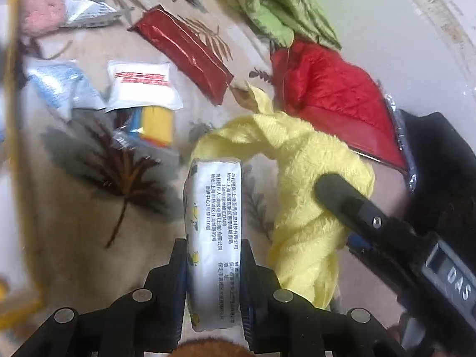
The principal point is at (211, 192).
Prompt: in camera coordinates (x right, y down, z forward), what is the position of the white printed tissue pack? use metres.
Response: [0.002, 0.017, 0.098]

